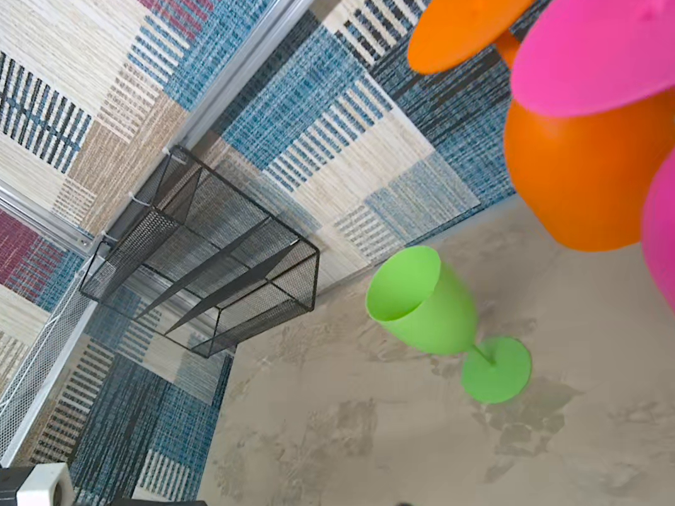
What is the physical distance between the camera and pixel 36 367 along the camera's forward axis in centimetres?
64.2

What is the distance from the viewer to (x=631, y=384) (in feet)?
1.410

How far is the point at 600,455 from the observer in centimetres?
41.0

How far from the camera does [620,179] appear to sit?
281mm

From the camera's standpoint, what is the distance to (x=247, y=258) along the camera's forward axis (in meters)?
0.806

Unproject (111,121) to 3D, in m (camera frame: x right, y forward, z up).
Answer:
(-0.358, 0.630, 0.196)

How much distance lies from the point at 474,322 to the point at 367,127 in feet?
1.007

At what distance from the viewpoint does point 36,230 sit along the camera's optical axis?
0.781 metres

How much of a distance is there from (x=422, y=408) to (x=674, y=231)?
397 mm

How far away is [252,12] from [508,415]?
510 millimetres

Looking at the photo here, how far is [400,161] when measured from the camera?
0.667 m

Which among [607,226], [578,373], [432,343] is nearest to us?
[607,226]

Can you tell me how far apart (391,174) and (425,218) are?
0.097 metres

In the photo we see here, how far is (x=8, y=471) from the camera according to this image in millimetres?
229

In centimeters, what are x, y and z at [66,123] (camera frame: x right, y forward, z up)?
(-44.1, 63.3, 20.0)

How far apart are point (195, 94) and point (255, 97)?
0.088m

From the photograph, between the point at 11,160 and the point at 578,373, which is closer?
the point at 578,373

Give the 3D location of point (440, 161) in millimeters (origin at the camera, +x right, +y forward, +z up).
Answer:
(136, 662, 118)

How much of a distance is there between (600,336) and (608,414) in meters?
0.074

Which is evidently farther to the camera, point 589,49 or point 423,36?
point 423,36

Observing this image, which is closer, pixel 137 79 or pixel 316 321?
pixel 137 79

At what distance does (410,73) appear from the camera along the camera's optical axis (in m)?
0.582

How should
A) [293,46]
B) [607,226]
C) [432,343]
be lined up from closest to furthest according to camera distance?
[607,226] < [432,343] < [293,46]
